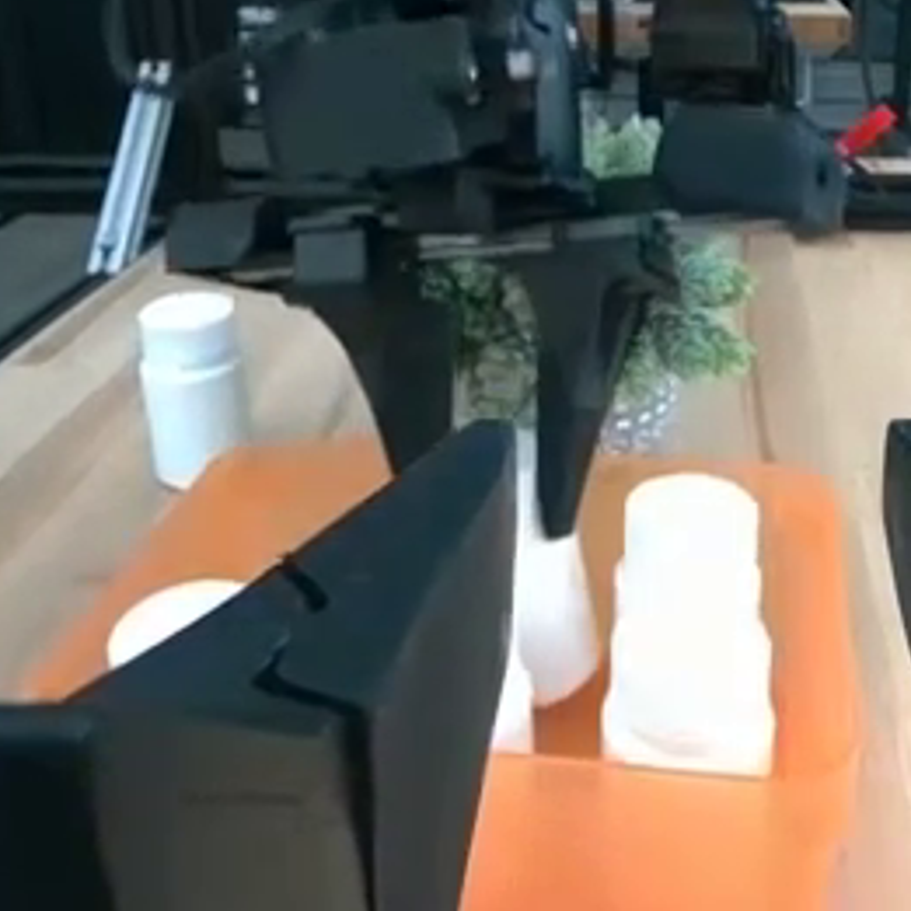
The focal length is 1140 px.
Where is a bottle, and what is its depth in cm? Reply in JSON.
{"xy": [186, 326], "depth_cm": 43.4}
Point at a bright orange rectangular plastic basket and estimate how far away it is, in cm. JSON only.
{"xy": [612, 846], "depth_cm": 23.5}
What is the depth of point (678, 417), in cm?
51.0
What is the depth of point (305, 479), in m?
0.350
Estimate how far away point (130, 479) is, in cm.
45.9
